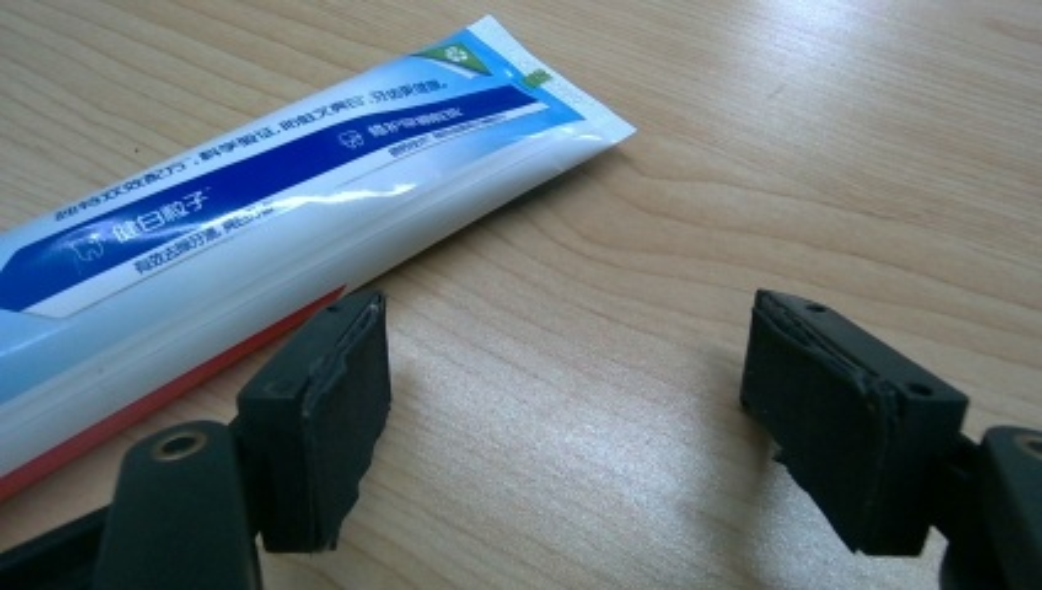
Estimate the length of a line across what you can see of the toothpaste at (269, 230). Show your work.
Physical size ≈ 3.7 cm
Endpoints: (216, 138), (312, 304)
Apparent size = √((312 − 216)² + (304 − 138)²) = 192 px
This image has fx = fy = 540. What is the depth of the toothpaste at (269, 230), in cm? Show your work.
Distance from the camera = focal length × physical size / apparent size = 540 × 3.7 / 192 = 10.4 cm
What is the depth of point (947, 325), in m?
0.113
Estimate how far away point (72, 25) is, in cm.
16.7
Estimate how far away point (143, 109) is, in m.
0.148
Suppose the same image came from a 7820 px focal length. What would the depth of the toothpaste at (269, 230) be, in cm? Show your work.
Distance from the camera = focal length × physical size / apparent size = 7820 × 3.7 / 192 = 150.7 cm
